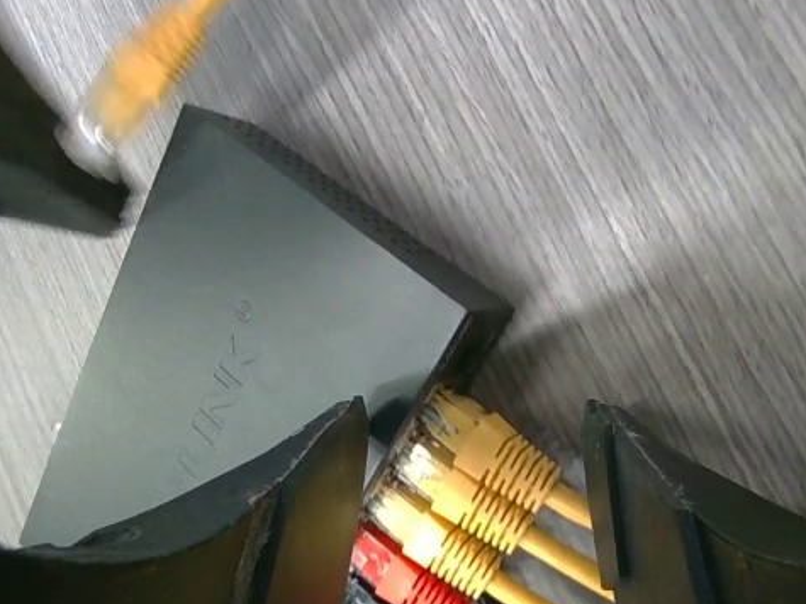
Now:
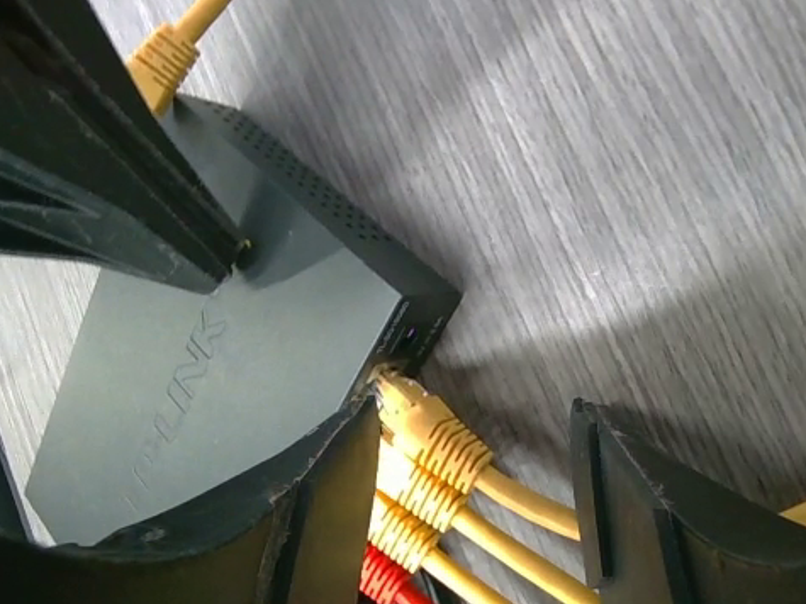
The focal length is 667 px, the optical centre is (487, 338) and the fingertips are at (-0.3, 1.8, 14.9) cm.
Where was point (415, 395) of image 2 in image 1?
[476, 414]
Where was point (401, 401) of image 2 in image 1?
[462, 420]
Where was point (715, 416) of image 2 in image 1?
[792, 418]
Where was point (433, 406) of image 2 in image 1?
[497, 424]
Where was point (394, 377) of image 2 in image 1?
[450, 396]
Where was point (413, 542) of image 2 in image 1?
[476, 566]
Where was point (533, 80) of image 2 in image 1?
[586, 86]
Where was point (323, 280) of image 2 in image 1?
[373, 297]
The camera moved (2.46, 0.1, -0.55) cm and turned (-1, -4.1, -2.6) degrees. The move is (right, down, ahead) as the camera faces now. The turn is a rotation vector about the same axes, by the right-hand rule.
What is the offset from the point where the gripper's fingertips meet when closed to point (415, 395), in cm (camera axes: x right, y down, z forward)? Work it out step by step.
Match in image 1: (476, 414)
Lens distortion: small
Corrected for the turn = (476, 414) rotated by (1, 4.1, 2.6) degrees = (521, 403)
Disparity in x = 521 - 415 = 106 px
Pixels from centre = 521 - 487 = 34 px
Depth = (focal length × move right - pixels from centre × move ahead) / disparity = (667 × 2.46 - 34 × (-0.55)) / 106 = (1640.82 - (-18.7)) / 106 = 1659.52 / 106 = 15.7 cm
Right of the camera = (x - centre x) × depth / focal length = (415 - 487) × 15.7 / 667 = -1.7 cm
Down from the camera = (y - centre y) × depth / focal length = (395 - 338) × 15.7 / 667 = 1.3 cm
Offset = (right, down, depth) - fingertips = (-1.7, 1.3, 15.7) - (-0.3, 1.8, 14.9) = (-1.4, -0.5, 0.8) cm
Would the fingertips close on that exact spot? maybe
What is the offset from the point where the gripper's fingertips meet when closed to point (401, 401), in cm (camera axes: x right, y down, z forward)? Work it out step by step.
Match in image 1: (462, 420)
Lens distortion: small
Corrected for the turn = (462, 420) rotated by (1, 4.1, 2.6) degrees = (506, 408)
Disparity in x = 506 - 401 = 105 px
Pixels from centre = 506 - 487 = 19 px
Depth = (focal length × move right - pixels from centre × move ahead) / disparity = (667 × 2.46 - 19 × (-0.55)) / 105 = (1640.82 - (-10.45)) / 105 = 1651.27 / 105 = 15.7 cm
Right of the camera = (x - centre x) × depth / focal length = (401 - 487) × 15.7 / 667 = -2.0 cm
Down from the camera = (y - centre y) × depth / focal length = (401 - 338) × 15.7 / 667 = 1.5 cm
Offset = (right, down, depth) - fingertips = (-2.0, 1.5, 15.7) - (-0.3, 1.8, 14.9) = (-1.7, -0.3, 0.8) cm
Would the fingertips close on that exact spot? maybe
